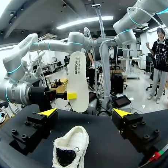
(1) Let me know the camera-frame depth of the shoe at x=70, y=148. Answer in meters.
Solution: I'd say 0.206 m.
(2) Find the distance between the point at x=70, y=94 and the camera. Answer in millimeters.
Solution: It's about 279 mm away.
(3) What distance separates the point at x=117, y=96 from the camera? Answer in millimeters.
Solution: I'd say 1241 mm.
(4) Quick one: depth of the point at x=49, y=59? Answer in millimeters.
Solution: Close to 5586 mm.
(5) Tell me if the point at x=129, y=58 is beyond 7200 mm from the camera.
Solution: No.
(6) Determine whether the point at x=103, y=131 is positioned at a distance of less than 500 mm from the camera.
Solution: Yes.
